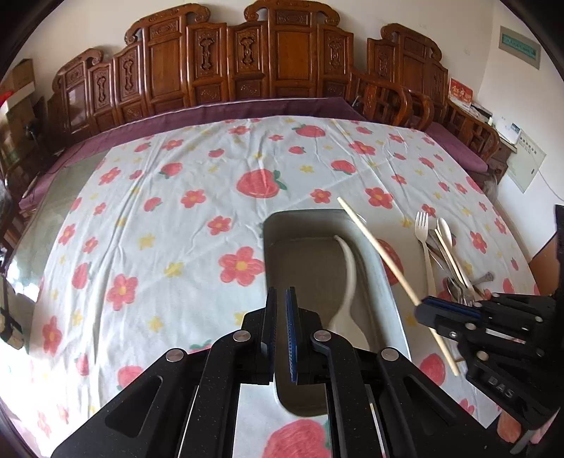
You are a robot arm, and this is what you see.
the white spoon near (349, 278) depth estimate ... 250 mm
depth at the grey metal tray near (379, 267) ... 210 mm
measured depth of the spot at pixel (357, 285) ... 248 mm
